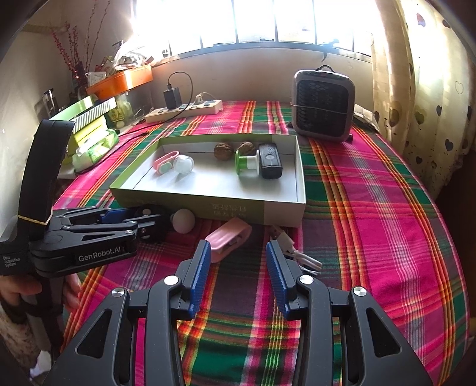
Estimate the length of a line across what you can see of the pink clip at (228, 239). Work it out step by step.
Physical size ≈ 2.4 cm
Endpoints: (219, 227), (235, 248)
Apparent size = √((235 − 219)² + (248 − 227)²) = 26 px
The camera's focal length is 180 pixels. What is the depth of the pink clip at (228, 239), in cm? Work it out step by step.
Depth = focal length × physical size ÷ apparent size = 180 × 2.4 ÷ 26 = 16.6 cm
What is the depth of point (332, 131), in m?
0.278
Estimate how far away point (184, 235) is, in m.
0.184
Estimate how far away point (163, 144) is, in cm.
30.4
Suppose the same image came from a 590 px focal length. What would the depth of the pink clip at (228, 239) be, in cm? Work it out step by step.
Depth = focal length × physical size ÷ apparent size = 590 × 2.4 ÷ 26 = 54.5 cm
